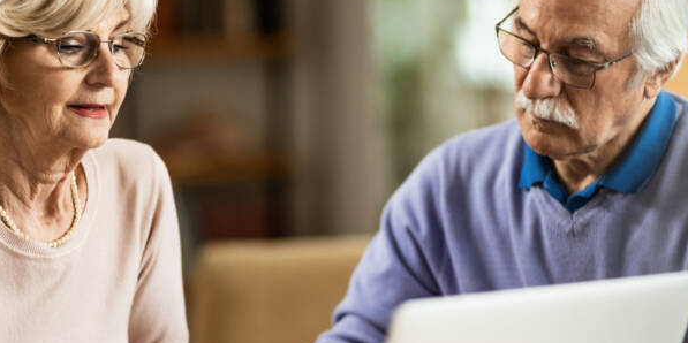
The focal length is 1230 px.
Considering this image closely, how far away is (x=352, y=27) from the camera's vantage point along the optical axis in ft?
15.1

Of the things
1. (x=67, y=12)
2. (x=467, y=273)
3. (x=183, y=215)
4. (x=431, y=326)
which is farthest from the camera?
(x=183, y=215)

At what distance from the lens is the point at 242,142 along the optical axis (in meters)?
5.00

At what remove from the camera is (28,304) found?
1.45 metres

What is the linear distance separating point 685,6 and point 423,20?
3062 mm

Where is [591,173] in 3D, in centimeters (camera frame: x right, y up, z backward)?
(32, 0, -161)

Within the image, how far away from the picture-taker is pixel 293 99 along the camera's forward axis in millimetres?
5052

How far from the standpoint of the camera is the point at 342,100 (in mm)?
4715

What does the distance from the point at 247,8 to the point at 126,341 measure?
3.39 meters

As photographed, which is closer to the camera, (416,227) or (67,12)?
(67,12)

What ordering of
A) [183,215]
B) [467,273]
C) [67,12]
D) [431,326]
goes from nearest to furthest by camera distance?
[431,326]
[67,12]
[467,273]
[183,215]

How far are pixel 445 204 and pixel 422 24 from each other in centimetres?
294

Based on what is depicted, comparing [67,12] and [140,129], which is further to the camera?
[140,129]

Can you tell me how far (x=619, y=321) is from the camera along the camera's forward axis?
1.05 m

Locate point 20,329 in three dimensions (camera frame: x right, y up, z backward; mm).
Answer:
(-386, -189, -1445)

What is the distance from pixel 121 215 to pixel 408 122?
3.12 metres

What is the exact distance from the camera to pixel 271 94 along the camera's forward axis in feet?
16.6

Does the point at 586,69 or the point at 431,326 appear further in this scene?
the point at 586,69

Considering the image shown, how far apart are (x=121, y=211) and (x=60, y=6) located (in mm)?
314

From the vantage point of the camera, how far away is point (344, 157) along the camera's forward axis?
4.72 metres

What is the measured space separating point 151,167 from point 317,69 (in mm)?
3388

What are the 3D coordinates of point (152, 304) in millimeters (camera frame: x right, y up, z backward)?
(-251, -175, -1598)

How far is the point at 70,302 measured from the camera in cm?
149
